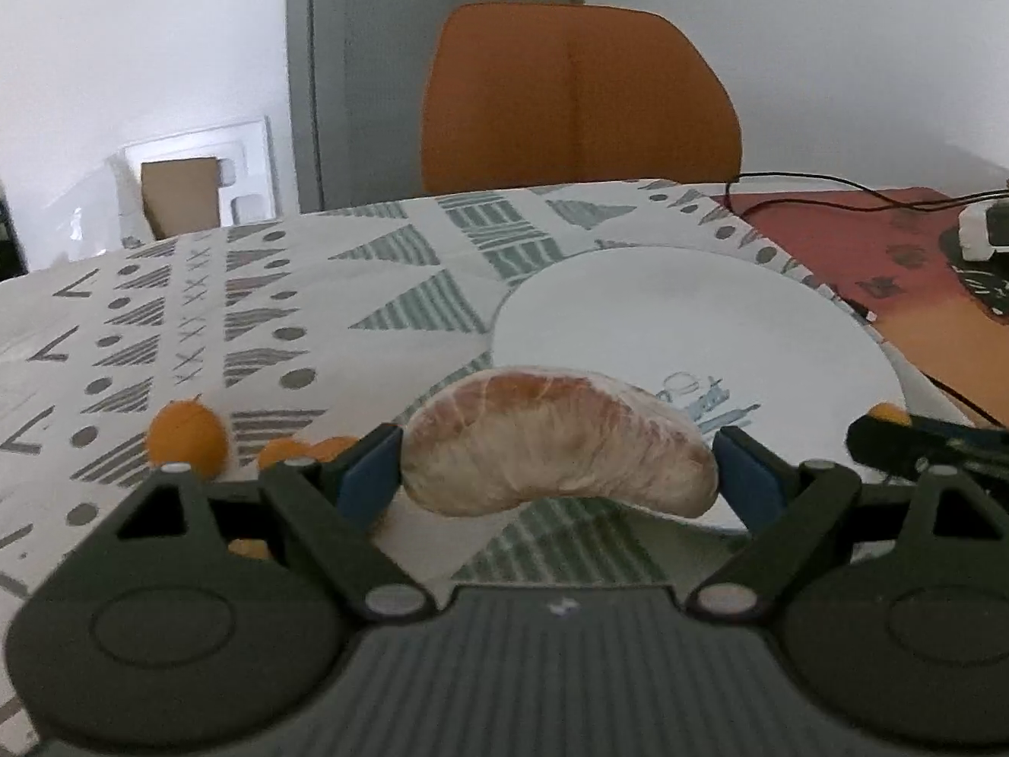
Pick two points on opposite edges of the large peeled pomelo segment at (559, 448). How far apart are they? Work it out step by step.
Real span ≈ 3.1 cm
Opposite edges: (559, 369), (559, 498)
Span in the image = 498 - 369 = 129 px
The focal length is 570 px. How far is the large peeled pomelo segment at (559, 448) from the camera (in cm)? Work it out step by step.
Distance from the camera = focal length · real span / span in the image = 570 · 3.1 / 129 = 13.7 cm
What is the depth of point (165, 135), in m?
1.224
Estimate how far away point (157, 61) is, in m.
1.115
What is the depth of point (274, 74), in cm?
129.7
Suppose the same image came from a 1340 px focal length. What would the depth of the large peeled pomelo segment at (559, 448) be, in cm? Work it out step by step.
Distance from the camera = focal length · real span / span in the image = 1340 · 3.1 / 129 = 32.2 cm
